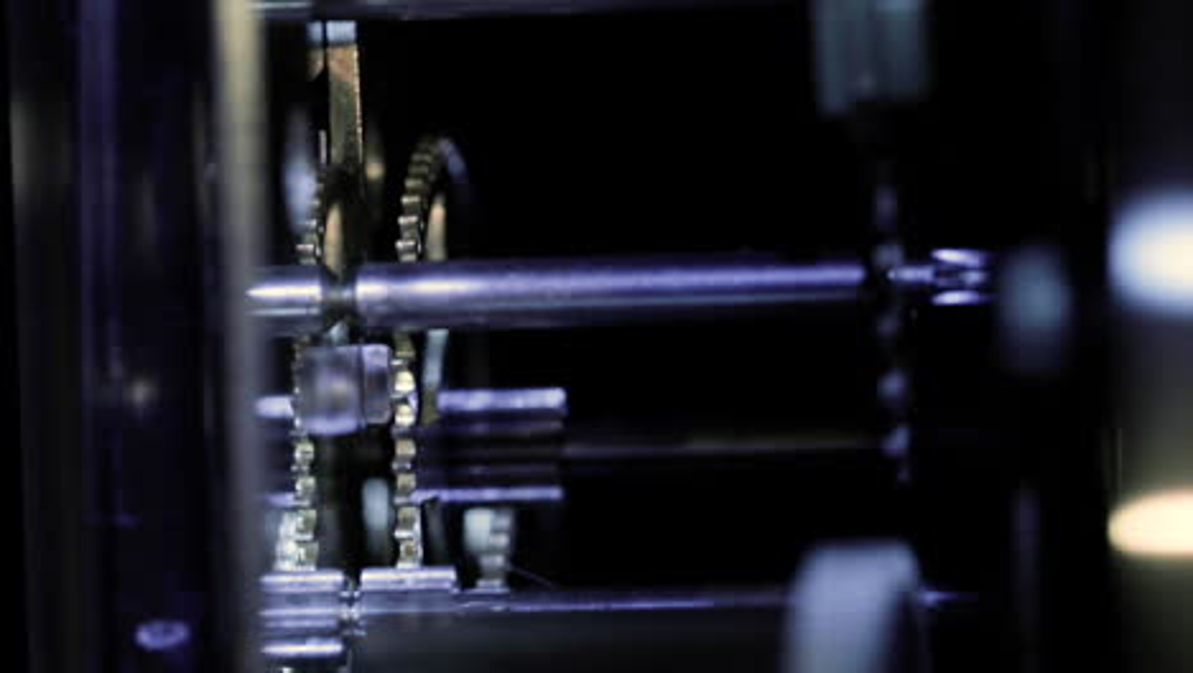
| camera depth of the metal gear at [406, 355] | 0.198 metres |
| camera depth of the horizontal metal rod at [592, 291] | 0.177 metres |
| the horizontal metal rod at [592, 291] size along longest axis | 0.049 metres |
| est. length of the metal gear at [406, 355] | 0.033 metres |
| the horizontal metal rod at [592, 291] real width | 0.004 metres |
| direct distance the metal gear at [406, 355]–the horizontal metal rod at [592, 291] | 0.025 metres |
